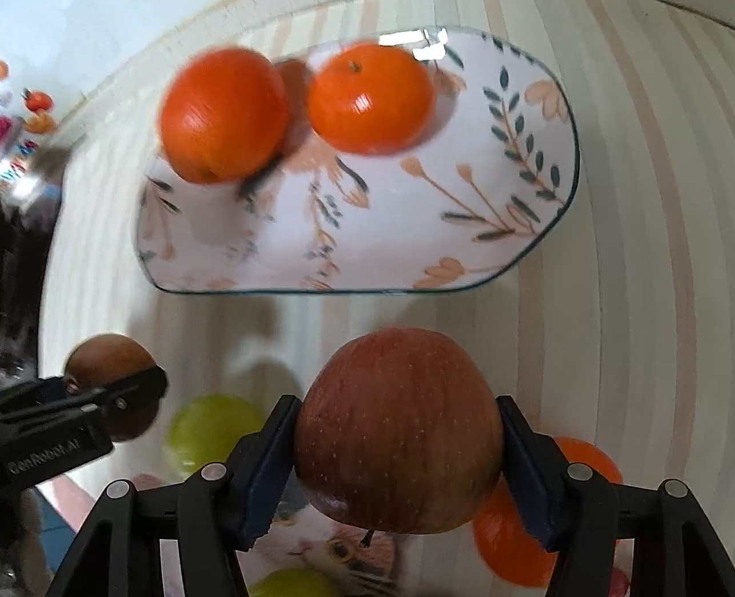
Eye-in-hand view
Of the red apple at pixel 399,429 and the surface at 510,32, which is a longer way from the camera? Use a full sentence. Answer: Comparing the surface at 510,32 and the red apple at pixel 399,429, the more distant object is the surface at 510,32.
Can you see whether the surface at 248,300 or the surface at 415,281 is farther from the camera? Use a full sentence. Answer: Of the surface at 248,300 and the surface at 415,281, the more distant from the viewpoint is the surface at 248,300.
farther from camera: the green fruit at pixel 211,429 or the surface at 320,60? Use a full sentence. Answer: Between the surface at 320,60 and the green fruit at pixel 211,429, the one that lies farther from the camera is the surface at 320,60.
how far away is the surface at 428,386 from the camera in this shot
Use centimeters. A rough figure will do. Use a full sentence. Answer: Seen from the camera, the surface at 428,386 lies at a depth of 8cm.
Range to the surface at 378,49, in centimeters? A rough figure will do. Use a full sentence. Answer: The estimated depth of the surface at 378,49 from the camera is 13cm.
Please give distance of the red apple at pixel 399,429 from the green fruit at pixel 211,429. Use centimeters. A rough figure will do. Use a full sentence. Answer: Between the red apple at pixel 399,429 and the green fruit at pixel 211,429, the distance is 10cm.
The surface at 510,32 to the surface at 428,386, how far, in centimeters? A rough figure will do. Use a full sentence. Answer: The surface at 510,32 and the surface at 428,386 sit about 24cm from each other.
